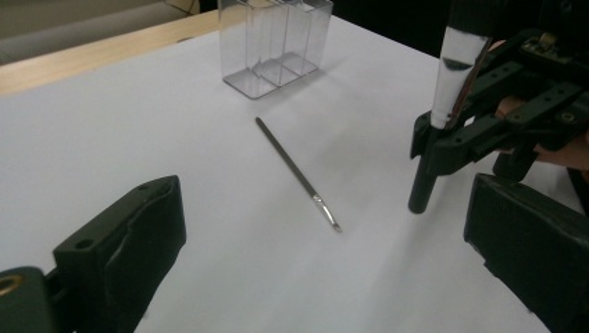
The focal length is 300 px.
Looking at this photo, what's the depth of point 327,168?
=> Depth: 288 mm.
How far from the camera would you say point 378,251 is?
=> Roughly 235 mm.
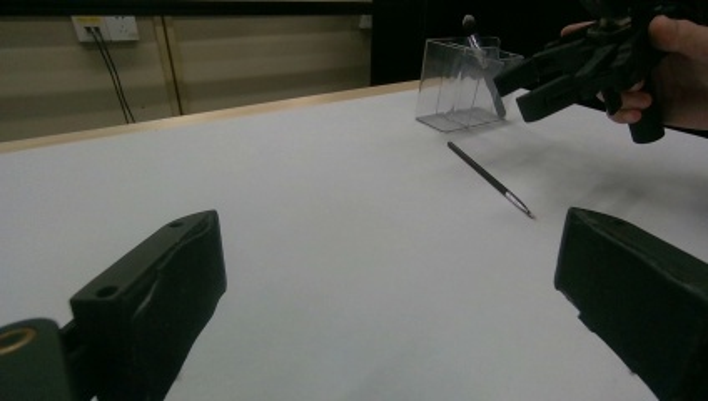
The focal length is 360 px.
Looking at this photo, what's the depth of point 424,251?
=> Depth: 261 mm.
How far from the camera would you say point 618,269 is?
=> Roughly 71 mm.
